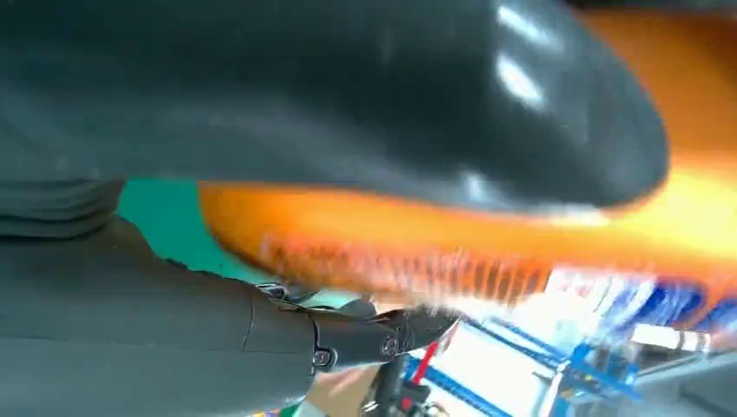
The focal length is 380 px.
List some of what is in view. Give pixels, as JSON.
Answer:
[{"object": "bottle", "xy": [435, 235]}]

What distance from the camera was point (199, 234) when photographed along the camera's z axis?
14.44 inches

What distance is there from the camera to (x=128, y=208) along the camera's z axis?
28.9 cm
